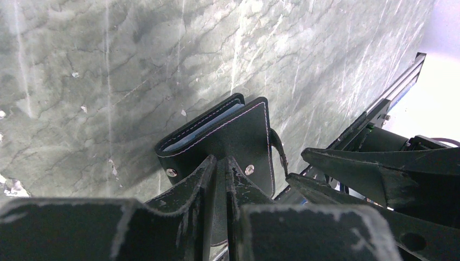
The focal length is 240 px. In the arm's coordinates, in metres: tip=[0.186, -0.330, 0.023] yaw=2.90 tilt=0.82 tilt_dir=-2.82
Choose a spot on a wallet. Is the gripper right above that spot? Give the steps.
Wallet: at (229, 131)
Going straight down, the gripper lands at: (201, 147)
Error right in the picture ~ 0.010 m
Error up in the picture ~ 0.016 m
Picture right, in the arm's axes = (cos(yaw), sin(yaw)) = (cos(2.90), sin(2.90)) = (-0.971, 0.239)
Picture up, in the arm's axes = (-sin(yaw), cos(yaw)) = (-0.239, -0.971)
Move = error right * picture right + error up * picture up = 0.010 * (-0.971, 0.239) + 0.016 * (-0.239, -0.971) = (-0.014, -0.013) m
Goal = tip + move = (0.186, -0.330) + (-0.014, -0.013) = (0.172, -0.343) m
Length of the move = sqrt((-0.014)**2 + (-0.013)**2) = 0.019 m
Lined up (within 0.02 m)? 0.019 < 0.02, so yes
